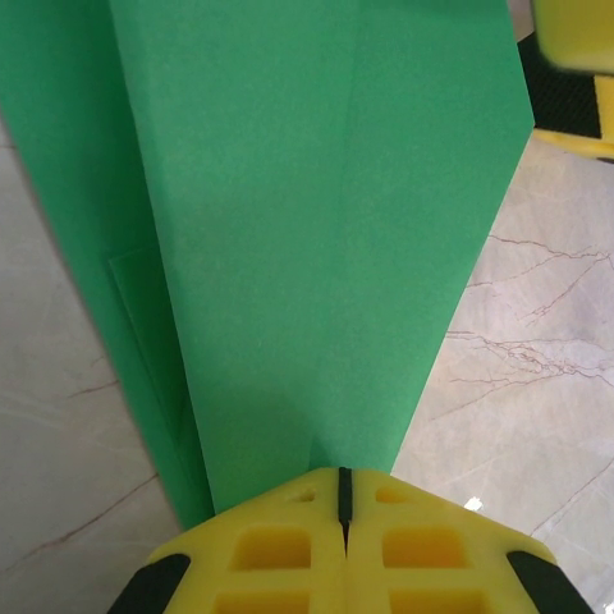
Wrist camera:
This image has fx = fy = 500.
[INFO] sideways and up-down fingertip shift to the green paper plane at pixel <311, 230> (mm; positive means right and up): [-6, 48]
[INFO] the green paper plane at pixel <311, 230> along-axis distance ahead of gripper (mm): 11
